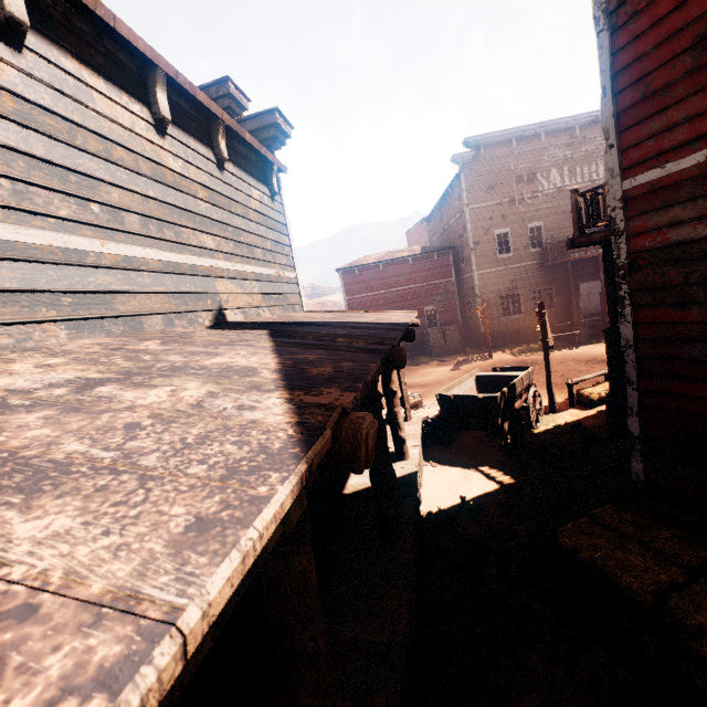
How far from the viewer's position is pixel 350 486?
6.38 m

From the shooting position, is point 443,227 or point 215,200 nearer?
point 215,200

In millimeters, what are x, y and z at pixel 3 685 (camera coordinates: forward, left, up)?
(403, 398, -378)

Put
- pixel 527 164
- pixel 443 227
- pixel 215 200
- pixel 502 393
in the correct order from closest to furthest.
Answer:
pixel 215 200
pixel 502 393
pixel 527 164
pixel 443 227

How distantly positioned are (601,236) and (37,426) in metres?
9.47

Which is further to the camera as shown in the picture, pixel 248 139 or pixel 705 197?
pixel 248 139

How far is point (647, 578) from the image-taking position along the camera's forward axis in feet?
11.7

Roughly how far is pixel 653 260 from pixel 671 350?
1.08 metres

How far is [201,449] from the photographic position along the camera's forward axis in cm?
101

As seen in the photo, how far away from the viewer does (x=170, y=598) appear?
524mm

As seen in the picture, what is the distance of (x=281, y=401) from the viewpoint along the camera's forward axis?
146 cm

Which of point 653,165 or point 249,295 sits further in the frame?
point 249,295

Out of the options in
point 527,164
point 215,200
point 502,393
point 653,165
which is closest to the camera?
point 653,165

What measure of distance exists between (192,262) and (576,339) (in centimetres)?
1989

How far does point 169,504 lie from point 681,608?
4.70 meters

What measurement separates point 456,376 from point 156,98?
52.3 ft

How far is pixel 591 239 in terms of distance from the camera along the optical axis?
782cm

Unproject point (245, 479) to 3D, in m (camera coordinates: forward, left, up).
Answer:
(0.85, 0.26, -0.31)

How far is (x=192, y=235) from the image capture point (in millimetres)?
4305

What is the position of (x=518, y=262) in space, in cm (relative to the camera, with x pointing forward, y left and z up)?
(2211, -1033, 570)

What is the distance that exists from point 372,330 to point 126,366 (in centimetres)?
279

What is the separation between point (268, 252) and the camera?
6.37 m

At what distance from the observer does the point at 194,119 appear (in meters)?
4.69
